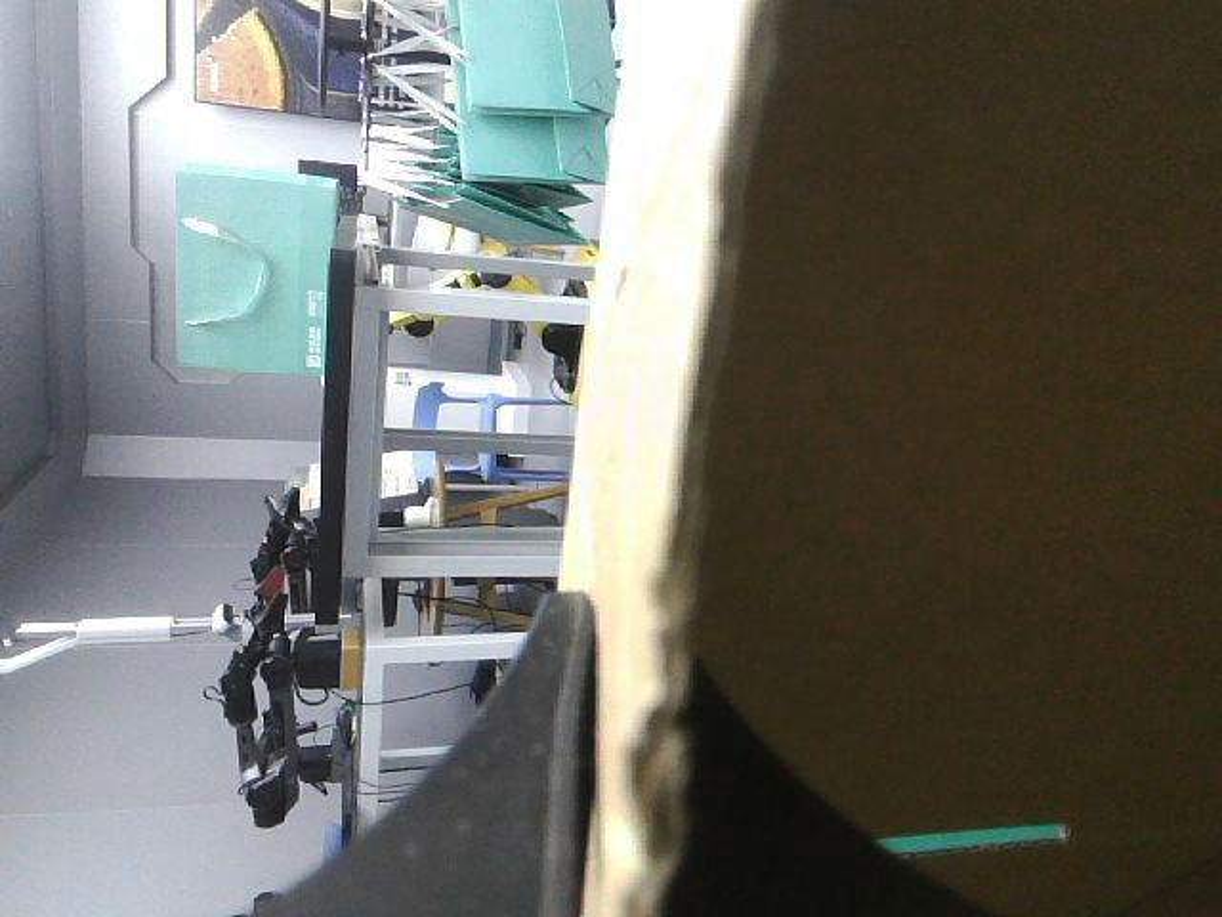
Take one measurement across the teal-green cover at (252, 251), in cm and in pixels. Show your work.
Physical span ≈ 49.3 cm
Edges: (242, 368), (259, 171)
Apparent span = √((259 - 242)² + (368 - 171)²) = 198 px
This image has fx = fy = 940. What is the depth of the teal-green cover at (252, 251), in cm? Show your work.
Depth = focal length × physical span / apparent span = 940 × 49.3 / 198 = 234.1 cm
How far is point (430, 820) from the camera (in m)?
0.070
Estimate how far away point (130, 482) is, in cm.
681.8
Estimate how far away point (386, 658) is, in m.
2.144
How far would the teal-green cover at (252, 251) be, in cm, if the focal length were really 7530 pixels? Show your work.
Depth = focal length × physical span / apparent span = 7530 × 49.3 / 198 = 1874.9 cm
